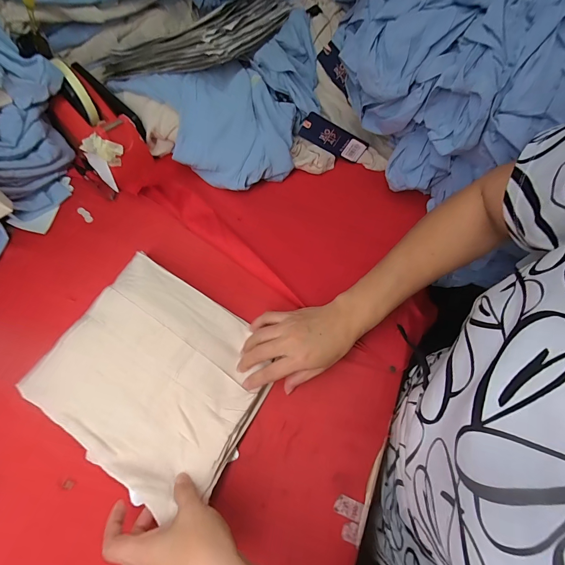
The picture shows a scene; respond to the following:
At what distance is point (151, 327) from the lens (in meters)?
0.391

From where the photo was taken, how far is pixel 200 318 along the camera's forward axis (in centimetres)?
41.4

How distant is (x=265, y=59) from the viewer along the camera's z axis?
514 mm

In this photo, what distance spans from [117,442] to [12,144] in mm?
421

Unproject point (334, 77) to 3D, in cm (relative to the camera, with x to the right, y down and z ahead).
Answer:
(8.9, -35.2, 54.9)

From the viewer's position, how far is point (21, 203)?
18.64 inches

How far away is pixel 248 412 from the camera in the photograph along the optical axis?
1.216 feet

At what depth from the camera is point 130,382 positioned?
0.374m

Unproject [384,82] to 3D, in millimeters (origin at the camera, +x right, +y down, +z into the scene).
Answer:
(133, -261, 418)

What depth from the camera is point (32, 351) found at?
40.3cm

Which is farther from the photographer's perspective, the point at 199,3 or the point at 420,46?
the point at 199,3

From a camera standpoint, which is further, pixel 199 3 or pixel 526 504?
pixel 199 3

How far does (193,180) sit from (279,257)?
196mm

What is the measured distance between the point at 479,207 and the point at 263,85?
381 mm

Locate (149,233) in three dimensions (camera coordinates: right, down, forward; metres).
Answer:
(-0.202, -0.074, 0.483)

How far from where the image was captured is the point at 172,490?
32.5 cm

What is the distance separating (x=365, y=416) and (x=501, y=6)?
491 millimetres

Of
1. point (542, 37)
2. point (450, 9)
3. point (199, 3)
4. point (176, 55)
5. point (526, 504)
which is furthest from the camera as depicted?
point (199, 3)

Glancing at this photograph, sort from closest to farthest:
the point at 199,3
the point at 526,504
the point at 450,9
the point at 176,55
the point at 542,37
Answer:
the point at 526,504
the point at 542,37
the point at 450,9
the point at 176,55
the point at 199,3

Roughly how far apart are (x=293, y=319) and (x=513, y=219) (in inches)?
9.40

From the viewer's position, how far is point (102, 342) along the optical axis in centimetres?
38.1

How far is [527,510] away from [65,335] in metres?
0.454

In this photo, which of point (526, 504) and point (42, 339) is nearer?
point (526, 504)
